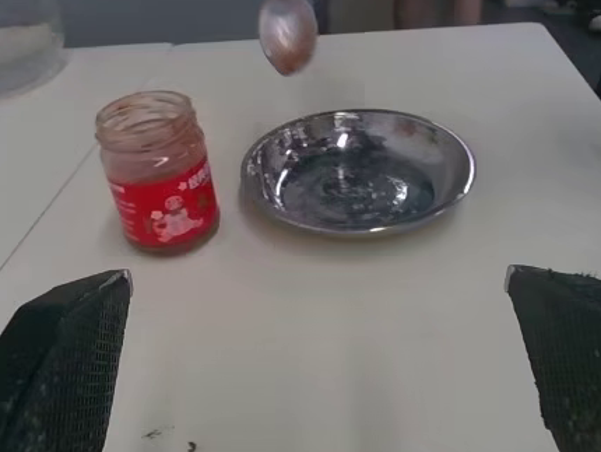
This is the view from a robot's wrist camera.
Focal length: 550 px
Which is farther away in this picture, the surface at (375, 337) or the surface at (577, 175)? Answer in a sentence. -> Depth comparison of the surface at (375, 337) and the surface at (577, 175): the farther is the surface at (577, 175).
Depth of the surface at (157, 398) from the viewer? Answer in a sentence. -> The distance between the lens and the surface at (157, 398) is 23.3 cm.
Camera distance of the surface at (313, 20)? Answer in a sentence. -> Measured from the camera, the surface at (313, 20) is 30.2 cm away.
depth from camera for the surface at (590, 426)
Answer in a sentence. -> Relative to the camera, the surface at (590, 426) sits at a depth of 7.7 cm.
